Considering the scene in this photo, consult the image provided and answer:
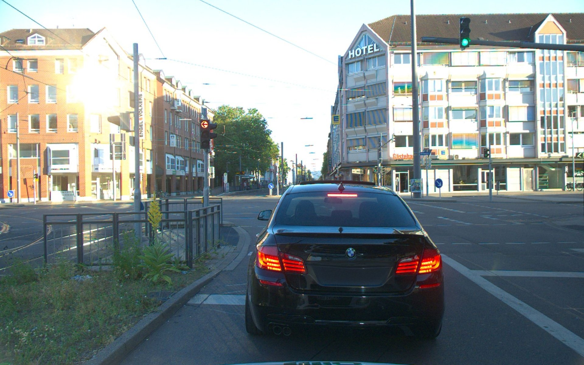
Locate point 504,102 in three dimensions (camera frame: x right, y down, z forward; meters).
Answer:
(24.40, -8.55, 57.65)

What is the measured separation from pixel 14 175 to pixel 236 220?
48.7m

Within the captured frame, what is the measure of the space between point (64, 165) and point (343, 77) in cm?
3481

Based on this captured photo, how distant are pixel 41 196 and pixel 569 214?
2160 inches

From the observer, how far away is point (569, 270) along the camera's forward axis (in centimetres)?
831

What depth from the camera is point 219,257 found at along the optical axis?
30.6ft

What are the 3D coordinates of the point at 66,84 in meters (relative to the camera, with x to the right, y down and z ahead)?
(-26.86, -10.57, 57.33)

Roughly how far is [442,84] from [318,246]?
5702 cm

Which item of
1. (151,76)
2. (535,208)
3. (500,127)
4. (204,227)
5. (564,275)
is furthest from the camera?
(151,76)

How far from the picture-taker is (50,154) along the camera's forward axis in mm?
57481

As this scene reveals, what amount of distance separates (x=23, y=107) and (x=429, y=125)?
47.3m

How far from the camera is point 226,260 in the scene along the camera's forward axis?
29.7 feet

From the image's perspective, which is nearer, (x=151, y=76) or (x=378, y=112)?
(x=378, y=112)

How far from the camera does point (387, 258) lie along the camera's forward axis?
394cm

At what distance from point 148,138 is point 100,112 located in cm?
1057

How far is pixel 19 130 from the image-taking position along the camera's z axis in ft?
183

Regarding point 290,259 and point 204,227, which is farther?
point 204,227

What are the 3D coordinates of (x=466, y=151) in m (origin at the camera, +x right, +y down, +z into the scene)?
(19.88, -3.10, 57.63)

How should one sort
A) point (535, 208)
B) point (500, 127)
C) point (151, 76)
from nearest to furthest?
1. point (535, 208)
2. point (500, 127)
3. point (151, 76)

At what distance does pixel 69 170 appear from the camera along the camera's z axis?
2234 inches

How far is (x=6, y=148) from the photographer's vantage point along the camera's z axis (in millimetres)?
57046

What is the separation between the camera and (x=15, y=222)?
71.8ft

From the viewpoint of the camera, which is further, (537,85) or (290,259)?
(537,85)
